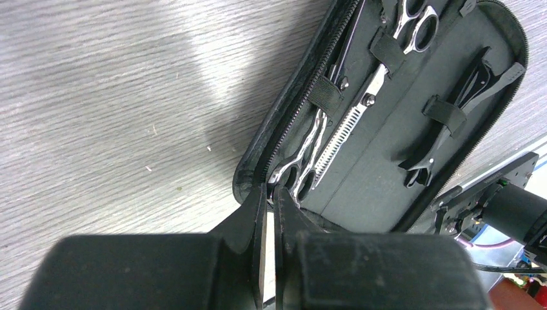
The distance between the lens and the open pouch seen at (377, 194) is 26 centimeters.
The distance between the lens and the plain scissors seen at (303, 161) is 19 centimeters.
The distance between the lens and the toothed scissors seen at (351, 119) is 20 centimeters.
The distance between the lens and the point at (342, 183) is 23 centimeters.
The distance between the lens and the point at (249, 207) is 11 centimeters.
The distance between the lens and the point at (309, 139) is 18 centimeters.
